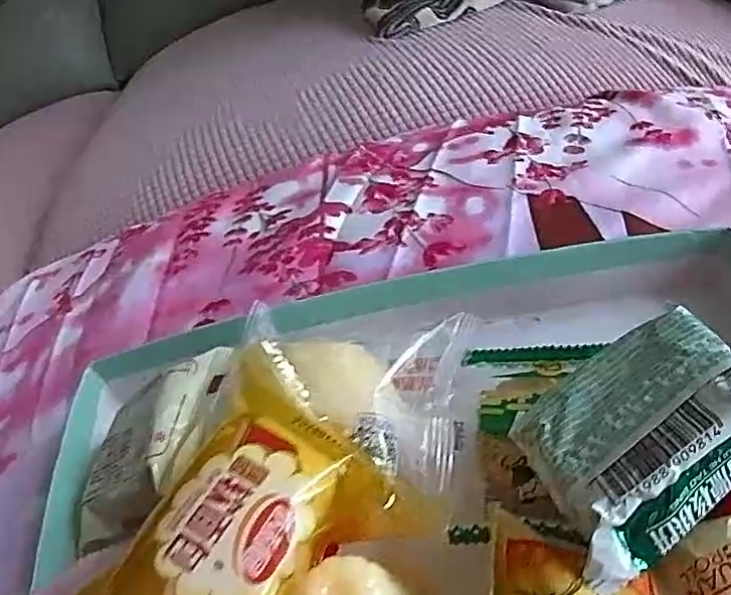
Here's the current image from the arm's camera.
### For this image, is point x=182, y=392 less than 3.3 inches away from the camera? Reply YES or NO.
NO.

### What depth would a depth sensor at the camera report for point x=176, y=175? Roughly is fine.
18 inches.

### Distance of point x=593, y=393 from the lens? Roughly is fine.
6 inches.

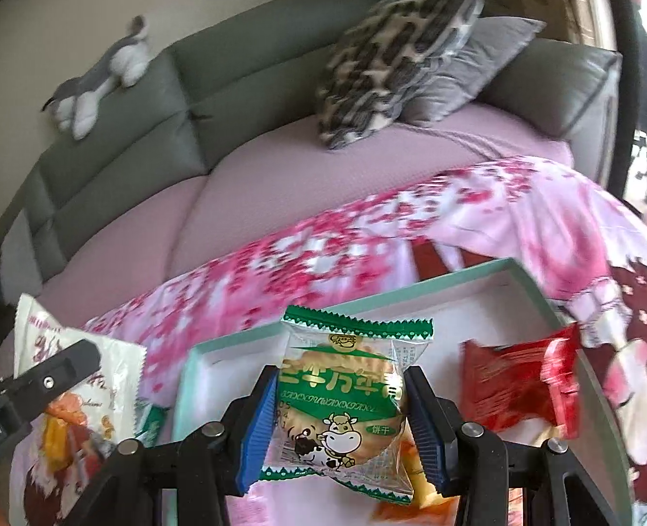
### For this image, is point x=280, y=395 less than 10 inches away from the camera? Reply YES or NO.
YES.

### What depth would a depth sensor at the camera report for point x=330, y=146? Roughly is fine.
20 inches.

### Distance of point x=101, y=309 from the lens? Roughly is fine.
18 inches.

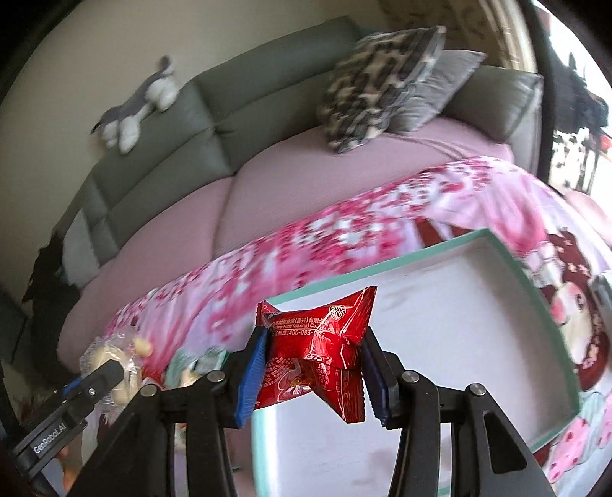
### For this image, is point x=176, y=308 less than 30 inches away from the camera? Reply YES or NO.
YES.

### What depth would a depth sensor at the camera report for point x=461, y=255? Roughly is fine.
9 inches.

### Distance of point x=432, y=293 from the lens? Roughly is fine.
9 inches.

